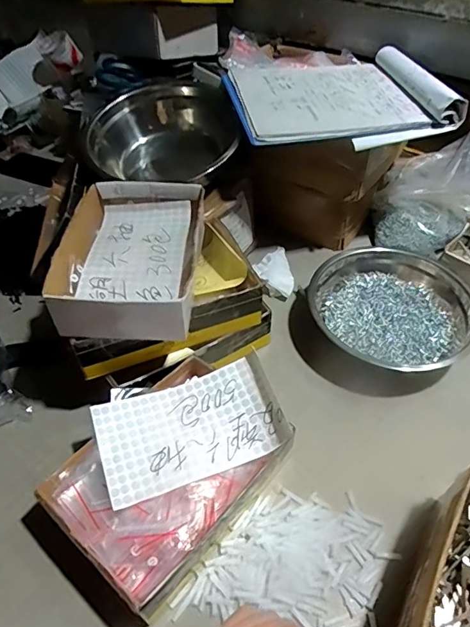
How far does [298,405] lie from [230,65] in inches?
22.11

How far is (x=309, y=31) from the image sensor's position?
875 mm

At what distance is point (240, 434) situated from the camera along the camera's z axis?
539mm

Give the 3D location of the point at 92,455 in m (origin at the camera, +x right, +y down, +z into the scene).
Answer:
(-0.163, 0.161, 0.517)

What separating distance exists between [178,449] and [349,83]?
2.042 feet

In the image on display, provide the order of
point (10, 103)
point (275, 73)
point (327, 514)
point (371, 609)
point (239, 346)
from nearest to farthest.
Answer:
point (371, 609), point (327, 514), point (239, 346), point (275, 73), point (10, 103)

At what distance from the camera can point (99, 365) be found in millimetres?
564

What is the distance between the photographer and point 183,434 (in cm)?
53.6

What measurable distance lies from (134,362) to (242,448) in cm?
17.6

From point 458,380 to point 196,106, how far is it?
0.590 metres

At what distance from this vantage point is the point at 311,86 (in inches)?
28.68

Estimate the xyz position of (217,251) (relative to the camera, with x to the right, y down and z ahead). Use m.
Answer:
(-0.027, -0.094, 0.688)

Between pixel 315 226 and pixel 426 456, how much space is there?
16.83 inches

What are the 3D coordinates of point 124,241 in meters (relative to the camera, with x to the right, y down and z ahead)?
(-0.144, -0.093, 0.595)

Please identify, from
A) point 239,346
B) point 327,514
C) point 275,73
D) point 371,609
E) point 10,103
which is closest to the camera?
point 371,609

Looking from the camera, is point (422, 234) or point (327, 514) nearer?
point (327, 514)

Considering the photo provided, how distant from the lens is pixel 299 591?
1.565 ft

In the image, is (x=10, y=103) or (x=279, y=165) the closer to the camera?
(x=279, y=165)

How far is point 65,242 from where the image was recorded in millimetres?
540

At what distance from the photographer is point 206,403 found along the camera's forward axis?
0.562 metres

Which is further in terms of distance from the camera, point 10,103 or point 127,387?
point 10,103

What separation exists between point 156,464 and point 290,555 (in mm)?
180

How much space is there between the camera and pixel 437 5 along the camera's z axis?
0.733 m
